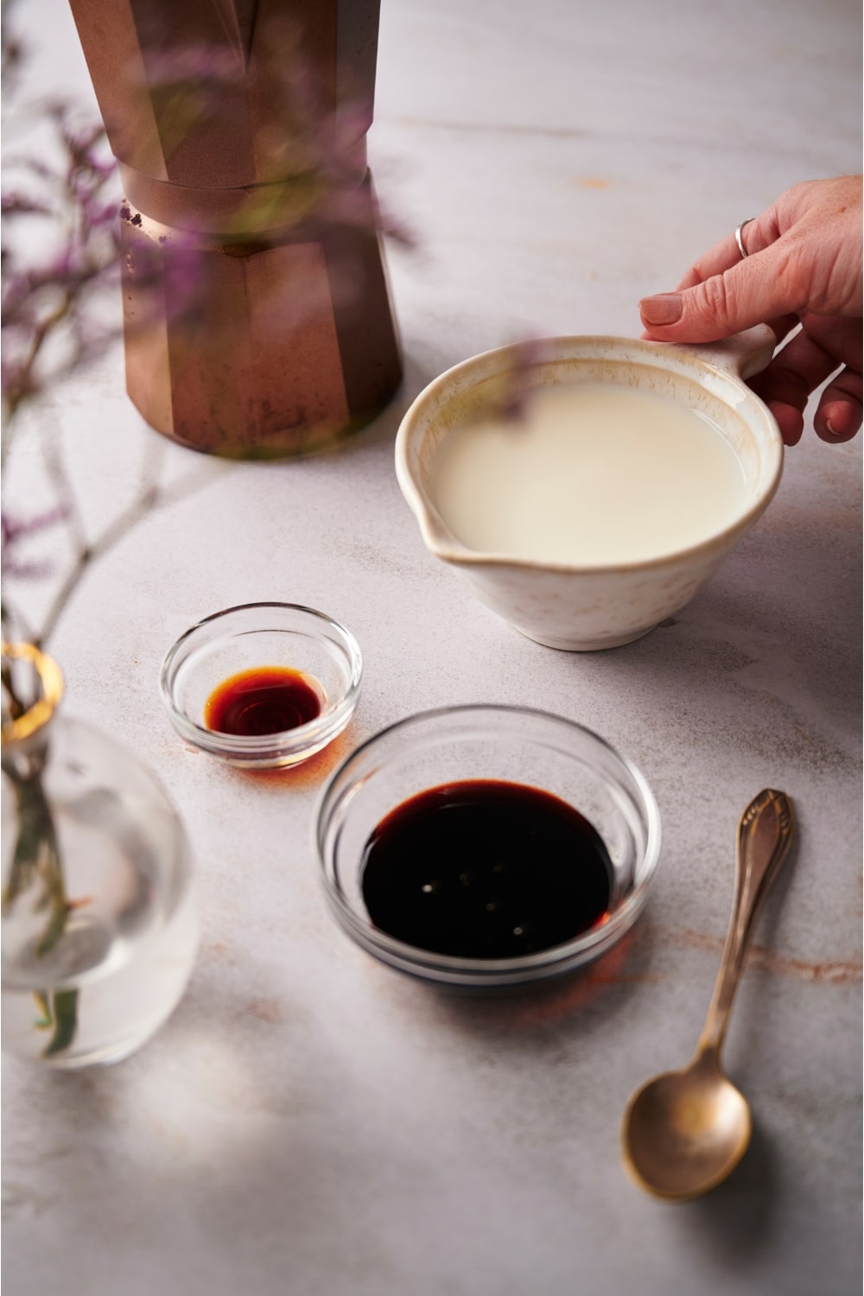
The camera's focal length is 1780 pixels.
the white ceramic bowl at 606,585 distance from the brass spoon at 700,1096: 12.7 cm
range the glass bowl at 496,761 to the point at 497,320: 21.8 cm
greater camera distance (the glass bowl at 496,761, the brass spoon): the glass bowl
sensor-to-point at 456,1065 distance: 41.3 cm
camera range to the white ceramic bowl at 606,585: 44.7 cm
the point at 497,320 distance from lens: 62.8 cm
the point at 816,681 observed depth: 49.8 cm
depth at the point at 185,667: 49.1 cm
